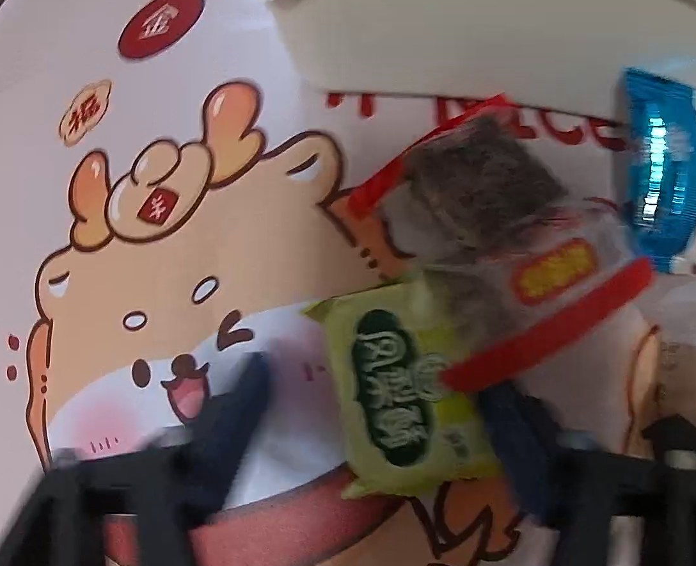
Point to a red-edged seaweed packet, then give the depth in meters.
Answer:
[499,237], 0.096 meters

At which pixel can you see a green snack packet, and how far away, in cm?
[404,397], 10.4 cm

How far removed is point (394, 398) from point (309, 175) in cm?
8.4

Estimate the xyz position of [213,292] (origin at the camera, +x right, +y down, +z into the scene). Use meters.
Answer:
(-0.047, 0.004, 0.133)

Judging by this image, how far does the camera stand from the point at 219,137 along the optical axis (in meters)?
0.147

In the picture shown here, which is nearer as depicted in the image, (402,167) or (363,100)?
(402,167)

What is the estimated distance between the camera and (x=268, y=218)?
13.7cm

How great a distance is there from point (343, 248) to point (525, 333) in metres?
0.071

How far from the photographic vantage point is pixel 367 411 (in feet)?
0.340

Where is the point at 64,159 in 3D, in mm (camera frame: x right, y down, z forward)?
(-143, -59, 152)

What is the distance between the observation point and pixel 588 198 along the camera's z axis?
131 mm

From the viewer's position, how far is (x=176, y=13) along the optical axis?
0.169 m

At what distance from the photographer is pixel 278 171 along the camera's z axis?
0.141 m

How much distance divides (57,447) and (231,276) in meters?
0.112

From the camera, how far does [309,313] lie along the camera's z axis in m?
0.114

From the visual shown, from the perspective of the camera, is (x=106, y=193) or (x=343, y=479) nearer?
(x=343, y=479)

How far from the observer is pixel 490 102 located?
5.35 inches

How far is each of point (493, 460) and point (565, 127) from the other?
133 mm

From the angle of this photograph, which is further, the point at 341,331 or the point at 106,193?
the point at 106,193
